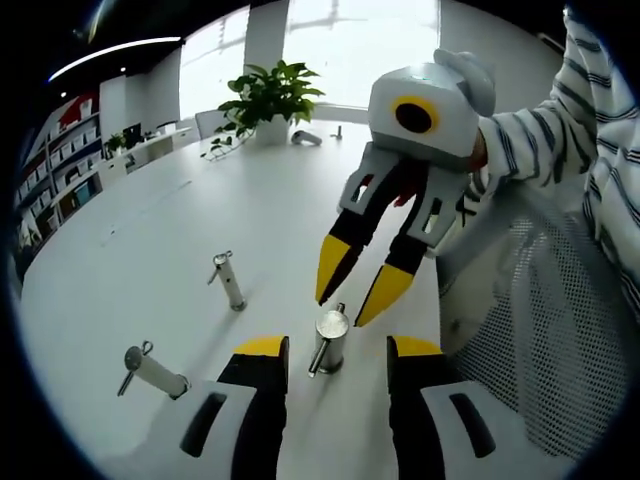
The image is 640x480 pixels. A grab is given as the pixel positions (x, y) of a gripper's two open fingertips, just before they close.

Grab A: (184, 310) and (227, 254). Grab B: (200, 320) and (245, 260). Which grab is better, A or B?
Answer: B

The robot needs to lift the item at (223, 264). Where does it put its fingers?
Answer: [[201, 306], [245, 269]]

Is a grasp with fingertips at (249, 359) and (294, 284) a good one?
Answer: No

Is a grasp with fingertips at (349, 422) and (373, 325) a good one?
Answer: No

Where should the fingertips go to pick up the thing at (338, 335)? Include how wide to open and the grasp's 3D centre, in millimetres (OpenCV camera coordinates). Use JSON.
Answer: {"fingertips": [[299, 335], [345, 370]], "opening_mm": 41, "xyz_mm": [-8, 74, 129]}

